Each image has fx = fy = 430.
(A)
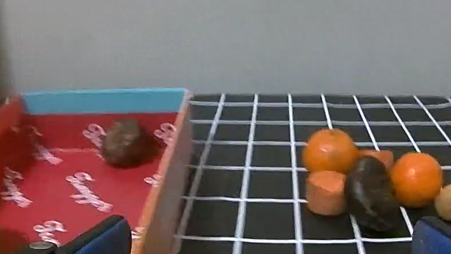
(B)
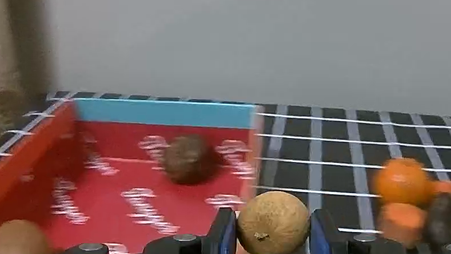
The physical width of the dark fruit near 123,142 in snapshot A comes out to 0.041 metres.
